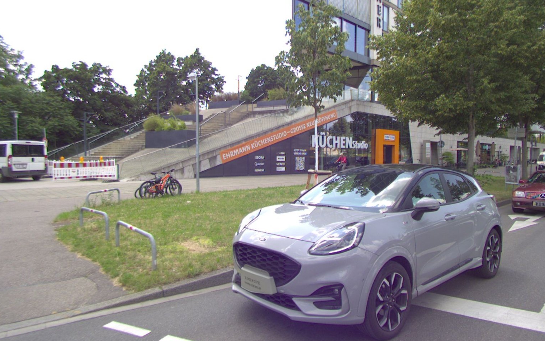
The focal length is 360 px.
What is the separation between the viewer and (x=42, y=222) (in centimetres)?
826

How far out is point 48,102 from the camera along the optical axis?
38.4 meters

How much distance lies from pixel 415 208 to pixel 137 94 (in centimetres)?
5089

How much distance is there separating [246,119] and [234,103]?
7674 mm

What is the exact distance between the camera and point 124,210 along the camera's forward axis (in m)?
9.42

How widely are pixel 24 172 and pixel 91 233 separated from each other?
16.0 m

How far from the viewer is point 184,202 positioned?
10857 mm

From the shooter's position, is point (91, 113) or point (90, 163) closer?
point (90, 163)

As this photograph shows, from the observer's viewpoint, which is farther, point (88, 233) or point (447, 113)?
point (447, 113)

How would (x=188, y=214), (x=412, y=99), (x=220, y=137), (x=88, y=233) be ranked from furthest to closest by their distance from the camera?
(x=220, y=137) → (x=412, y=99) → (x=188, y=214) → (x=88, y=233)

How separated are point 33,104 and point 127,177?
2679 cm

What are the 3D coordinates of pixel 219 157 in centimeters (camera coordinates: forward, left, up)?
(2303, 344, 85)

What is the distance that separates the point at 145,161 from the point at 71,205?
1250 cm

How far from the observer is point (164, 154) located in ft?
77.7

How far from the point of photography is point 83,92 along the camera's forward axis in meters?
41.2

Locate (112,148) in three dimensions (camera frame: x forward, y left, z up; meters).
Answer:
(26.81, 12.09, 1.62)

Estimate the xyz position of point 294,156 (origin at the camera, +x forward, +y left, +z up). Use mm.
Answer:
(27332, -1732, 1035)

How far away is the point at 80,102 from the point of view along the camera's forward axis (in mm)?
41470

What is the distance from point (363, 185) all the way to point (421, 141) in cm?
3904

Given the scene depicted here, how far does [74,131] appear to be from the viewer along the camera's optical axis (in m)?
41.3

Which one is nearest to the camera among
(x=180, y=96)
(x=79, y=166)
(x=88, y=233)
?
(x=88, y=233)

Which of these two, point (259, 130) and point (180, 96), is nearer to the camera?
point (259, 130)

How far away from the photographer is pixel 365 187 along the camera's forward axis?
17.6 ft
